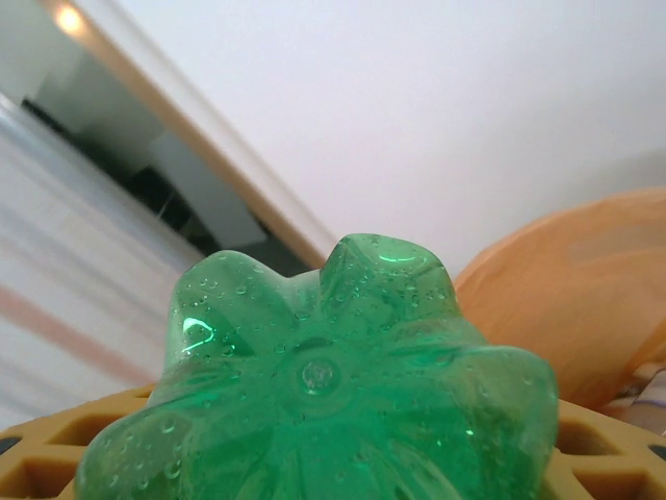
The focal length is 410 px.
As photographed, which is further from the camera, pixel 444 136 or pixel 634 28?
pixel 444 136

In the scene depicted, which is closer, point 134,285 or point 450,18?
point 450,18

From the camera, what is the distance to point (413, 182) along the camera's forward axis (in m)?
0.583

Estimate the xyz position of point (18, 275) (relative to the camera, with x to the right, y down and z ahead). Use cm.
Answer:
(-51.2, 4.6, 66.6)

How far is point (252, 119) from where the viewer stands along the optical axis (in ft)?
1.975

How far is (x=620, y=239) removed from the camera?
0.286 m

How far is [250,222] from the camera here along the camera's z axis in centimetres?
346.1

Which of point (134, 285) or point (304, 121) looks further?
point (134, 285)

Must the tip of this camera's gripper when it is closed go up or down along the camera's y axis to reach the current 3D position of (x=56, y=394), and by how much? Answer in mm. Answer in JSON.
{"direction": "down", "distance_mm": 214}

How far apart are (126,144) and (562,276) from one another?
138.50 inches

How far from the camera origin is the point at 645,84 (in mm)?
377

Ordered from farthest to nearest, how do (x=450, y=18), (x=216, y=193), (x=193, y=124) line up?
(x=216, y=193) > (x=193, y=124) > (x=450, y=18)

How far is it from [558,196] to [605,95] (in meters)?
0.142

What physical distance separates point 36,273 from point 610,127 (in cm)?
84.4

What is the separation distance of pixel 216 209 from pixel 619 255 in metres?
3.442

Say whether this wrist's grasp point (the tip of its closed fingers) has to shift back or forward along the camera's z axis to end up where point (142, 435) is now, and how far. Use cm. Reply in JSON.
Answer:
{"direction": "back", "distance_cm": 3.5}

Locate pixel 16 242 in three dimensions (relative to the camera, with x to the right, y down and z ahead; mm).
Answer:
(-517, -9, 668)

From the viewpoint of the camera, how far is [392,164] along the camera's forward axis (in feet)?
1.871

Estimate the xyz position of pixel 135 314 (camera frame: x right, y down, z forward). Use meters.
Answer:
(-0.378, 0.129, 0.792)

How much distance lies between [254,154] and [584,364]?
529 millimetres

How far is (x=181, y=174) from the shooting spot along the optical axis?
3308 millimetres

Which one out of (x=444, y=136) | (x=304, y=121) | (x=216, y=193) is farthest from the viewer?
(x=216, y=193)

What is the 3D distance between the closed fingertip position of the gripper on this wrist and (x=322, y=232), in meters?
0.674

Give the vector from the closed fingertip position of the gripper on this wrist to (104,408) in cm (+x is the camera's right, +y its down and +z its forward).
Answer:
(-4.4, -0.3, -1.6)

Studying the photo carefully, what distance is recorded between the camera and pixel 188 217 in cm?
382.2

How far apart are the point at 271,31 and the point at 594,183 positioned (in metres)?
0.419

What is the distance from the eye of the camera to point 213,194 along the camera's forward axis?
10.991 feet
